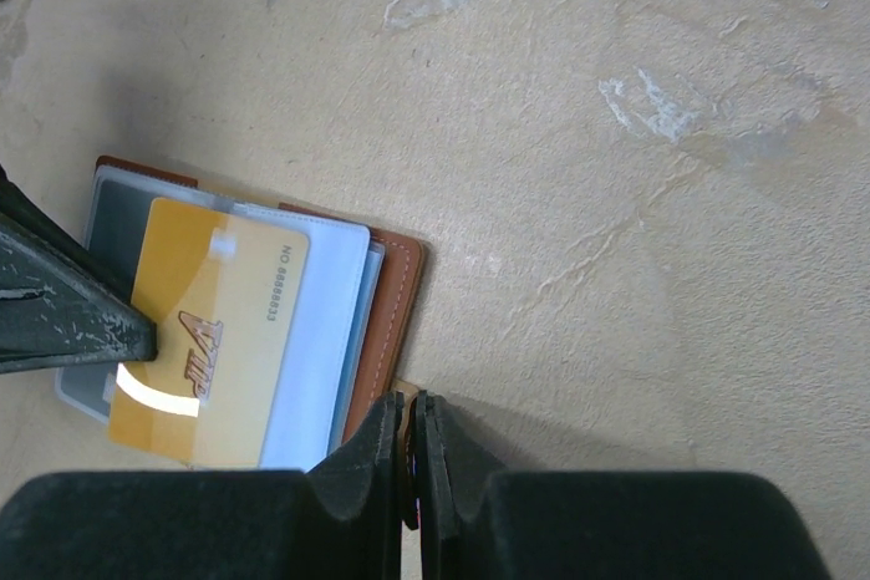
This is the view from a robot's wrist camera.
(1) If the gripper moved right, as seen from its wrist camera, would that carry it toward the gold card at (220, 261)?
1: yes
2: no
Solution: 2
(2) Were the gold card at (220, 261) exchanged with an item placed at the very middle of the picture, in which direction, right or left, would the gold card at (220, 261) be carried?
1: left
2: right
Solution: 2
